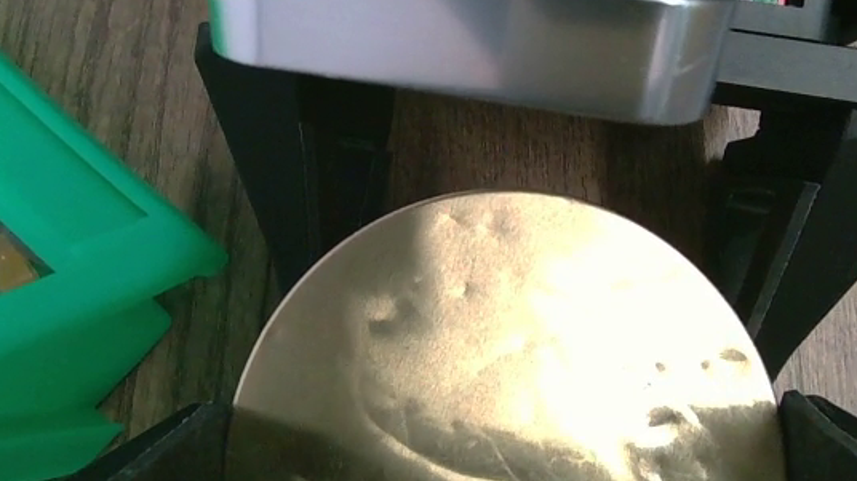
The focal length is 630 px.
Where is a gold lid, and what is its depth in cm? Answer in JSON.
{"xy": [504, 393], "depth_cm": 8.9}
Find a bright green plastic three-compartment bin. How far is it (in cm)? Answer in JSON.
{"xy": [85, 245], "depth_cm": 12.2}
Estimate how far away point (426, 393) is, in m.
0.088
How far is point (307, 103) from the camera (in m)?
0.110
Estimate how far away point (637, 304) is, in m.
0.092
